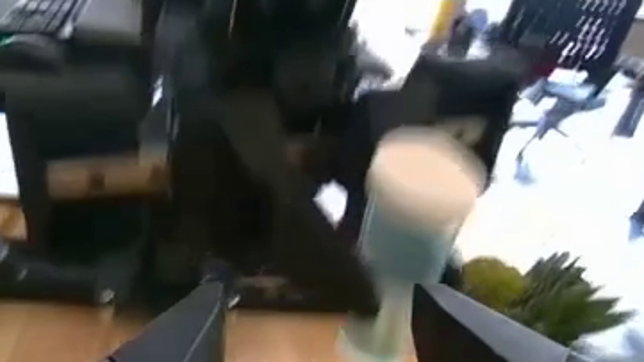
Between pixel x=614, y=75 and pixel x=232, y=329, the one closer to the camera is pixel x=232, y=329.
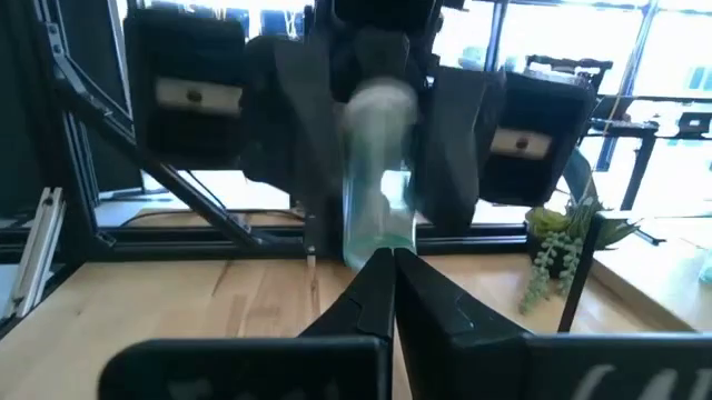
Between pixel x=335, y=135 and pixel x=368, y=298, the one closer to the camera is pixel x=368, y=298.
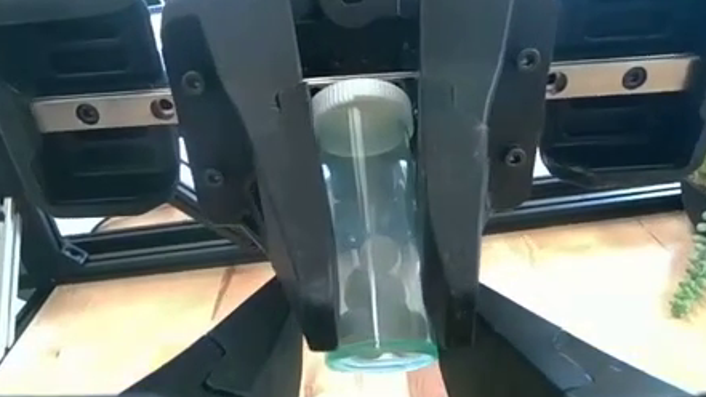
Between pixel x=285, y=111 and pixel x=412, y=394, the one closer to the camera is pixel x=285, y=111.
